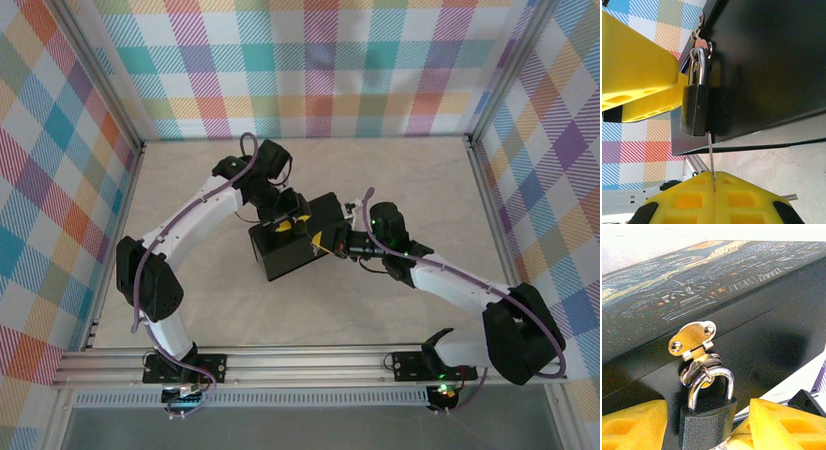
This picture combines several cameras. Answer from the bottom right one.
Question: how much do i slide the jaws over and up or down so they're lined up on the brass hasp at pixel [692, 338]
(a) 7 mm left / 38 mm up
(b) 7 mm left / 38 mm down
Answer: a

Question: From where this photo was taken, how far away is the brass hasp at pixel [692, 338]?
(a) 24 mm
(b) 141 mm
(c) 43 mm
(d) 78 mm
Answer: d

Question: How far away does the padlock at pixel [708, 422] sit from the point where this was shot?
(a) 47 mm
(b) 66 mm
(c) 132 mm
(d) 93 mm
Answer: d

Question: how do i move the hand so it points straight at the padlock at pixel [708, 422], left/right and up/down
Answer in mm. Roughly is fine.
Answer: 1 mm right / 7 mm down

